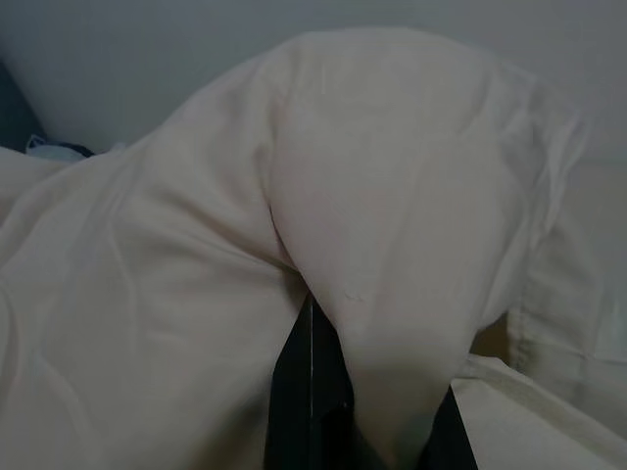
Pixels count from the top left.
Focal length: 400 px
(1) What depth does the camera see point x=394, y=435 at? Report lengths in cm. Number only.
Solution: 6.3
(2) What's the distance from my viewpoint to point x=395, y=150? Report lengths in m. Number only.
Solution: 0.102
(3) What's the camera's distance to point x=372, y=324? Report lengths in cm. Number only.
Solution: 6.8
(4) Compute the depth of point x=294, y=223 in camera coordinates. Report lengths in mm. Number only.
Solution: 95
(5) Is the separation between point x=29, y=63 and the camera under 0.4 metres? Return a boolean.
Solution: False
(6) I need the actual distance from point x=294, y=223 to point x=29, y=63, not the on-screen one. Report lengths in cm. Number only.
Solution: 107.3
